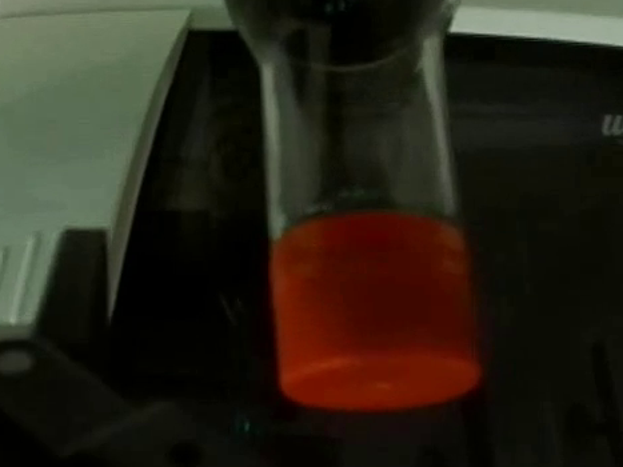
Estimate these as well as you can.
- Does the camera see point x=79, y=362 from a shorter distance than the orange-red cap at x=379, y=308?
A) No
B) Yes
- B) Yes
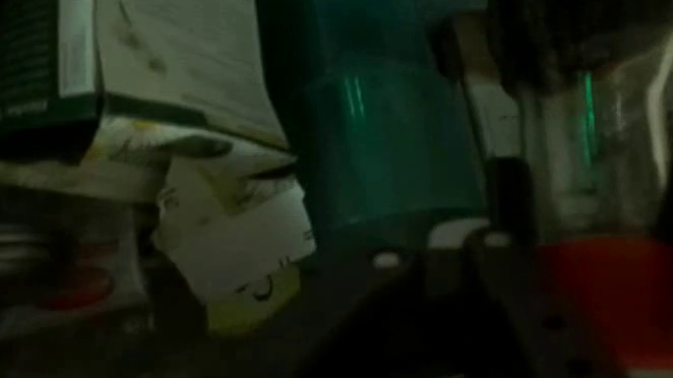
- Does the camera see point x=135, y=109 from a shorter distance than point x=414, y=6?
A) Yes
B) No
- A) Yes
